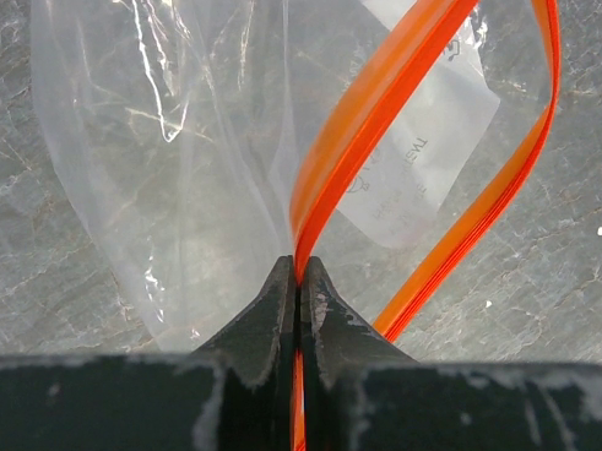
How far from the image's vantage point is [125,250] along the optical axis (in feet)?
1.063

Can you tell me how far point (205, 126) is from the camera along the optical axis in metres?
0.310

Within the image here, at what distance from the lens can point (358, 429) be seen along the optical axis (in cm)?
3.2

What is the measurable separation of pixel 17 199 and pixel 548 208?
362 millimetres

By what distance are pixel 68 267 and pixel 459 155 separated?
27.6 cm

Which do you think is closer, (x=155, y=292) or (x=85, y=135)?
(x=85, y=135)

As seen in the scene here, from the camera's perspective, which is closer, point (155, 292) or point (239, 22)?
point (239, 22)

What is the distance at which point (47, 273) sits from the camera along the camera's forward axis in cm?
32.4

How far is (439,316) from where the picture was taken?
349 mm

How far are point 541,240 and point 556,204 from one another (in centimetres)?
2.8

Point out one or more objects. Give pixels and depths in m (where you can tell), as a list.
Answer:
- zipper (397, 94)
- zip-top bag (189, 94): 0.305 m

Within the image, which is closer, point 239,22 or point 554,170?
point 239,22

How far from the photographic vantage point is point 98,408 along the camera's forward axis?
0.105 feet

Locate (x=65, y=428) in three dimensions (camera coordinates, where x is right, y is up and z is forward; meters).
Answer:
(-0.015, -0.013, 0.031)

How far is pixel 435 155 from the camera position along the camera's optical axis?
32.2cm

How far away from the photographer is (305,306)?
0.104 meters

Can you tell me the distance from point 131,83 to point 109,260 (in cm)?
11.8

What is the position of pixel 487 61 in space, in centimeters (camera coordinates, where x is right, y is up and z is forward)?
(12.4, 10.9, 31.1)
